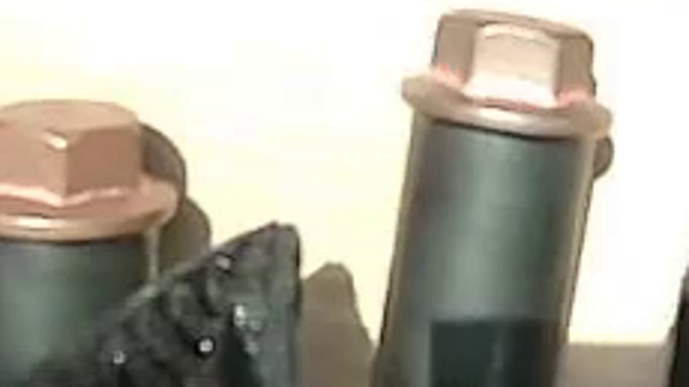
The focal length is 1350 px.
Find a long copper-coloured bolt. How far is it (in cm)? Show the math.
Location: (507, 133)
Opposite edges: (376, 366), (551, 386)
Span in the image = √((551 - 376)² + (386 - 366)²) = 176 px
Real span ≈ 1.6 cm
Distance = focal length × real span / span in the image = 1350 × 1.6 / 176 = 12.3 cm
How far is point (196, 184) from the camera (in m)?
0.141
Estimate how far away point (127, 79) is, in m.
0.139
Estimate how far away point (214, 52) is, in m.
0.140
